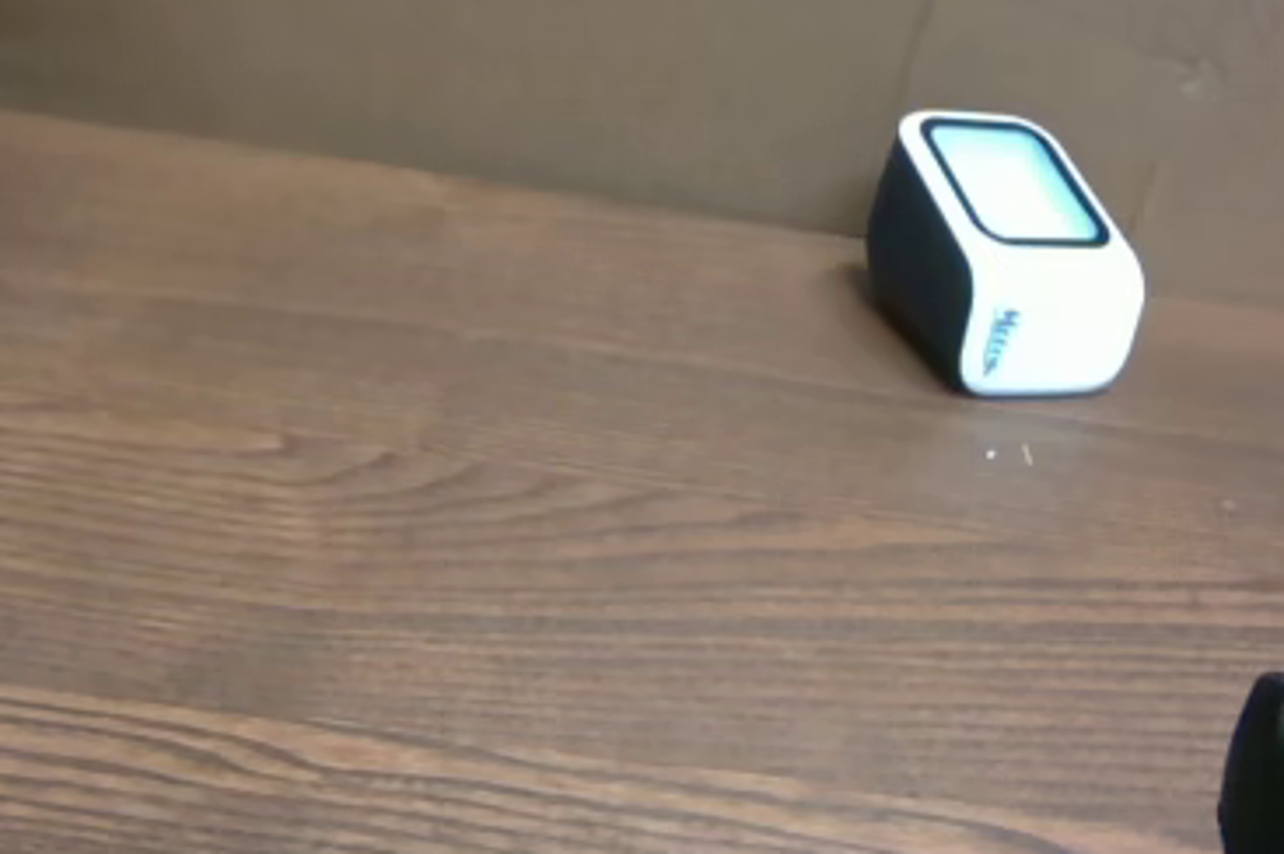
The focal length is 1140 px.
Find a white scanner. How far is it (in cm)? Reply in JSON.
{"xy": [1016, 267], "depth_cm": 47.6}
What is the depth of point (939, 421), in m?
0.474
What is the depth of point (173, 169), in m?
0.579
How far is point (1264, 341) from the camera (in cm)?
59.3
